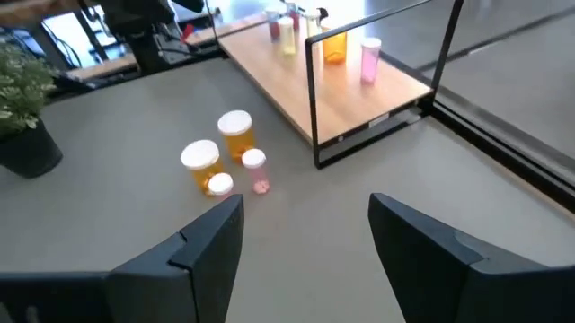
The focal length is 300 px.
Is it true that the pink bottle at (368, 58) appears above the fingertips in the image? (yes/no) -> Yes.
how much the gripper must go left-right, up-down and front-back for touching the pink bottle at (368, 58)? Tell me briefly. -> Should be 0.106 m right, 0.046 m up and 0.346 m forward.
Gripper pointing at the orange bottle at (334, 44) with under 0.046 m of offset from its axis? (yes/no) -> no
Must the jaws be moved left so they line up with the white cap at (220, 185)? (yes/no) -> yes
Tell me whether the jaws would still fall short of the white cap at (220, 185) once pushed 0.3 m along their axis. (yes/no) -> no
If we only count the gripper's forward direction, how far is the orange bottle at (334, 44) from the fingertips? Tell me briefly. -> 0.418 m.
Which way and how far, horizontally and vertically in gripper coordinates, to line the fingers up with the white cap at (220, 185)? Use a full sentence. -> It's 0.080 m left and 0.078 m down in the gripper's frame.
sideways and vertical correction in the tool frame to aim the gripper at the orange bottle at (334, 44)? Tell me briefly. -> The gripper should go 0.067 m right and 0.066 m up.
